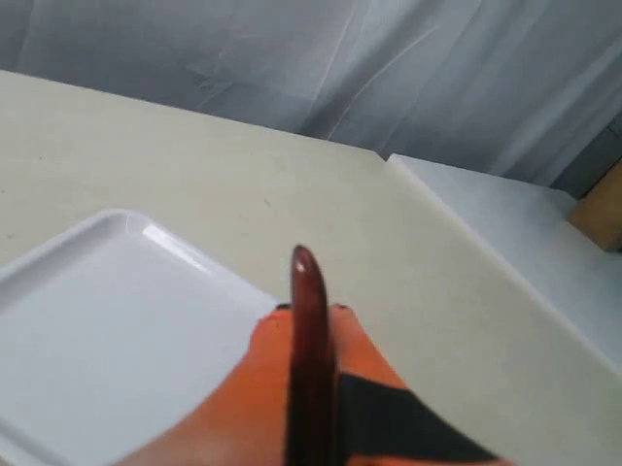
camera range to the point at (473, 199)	98 centimetres.
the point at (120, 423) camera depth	24 centimetres.
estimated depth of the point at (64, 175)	37 centimetres.
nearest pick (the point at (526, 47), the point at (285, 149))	The point at (285, 149).
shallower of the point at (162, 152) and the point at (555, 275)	The point at (162, 152).
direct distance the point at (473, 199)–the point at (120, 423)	86 centimetres.
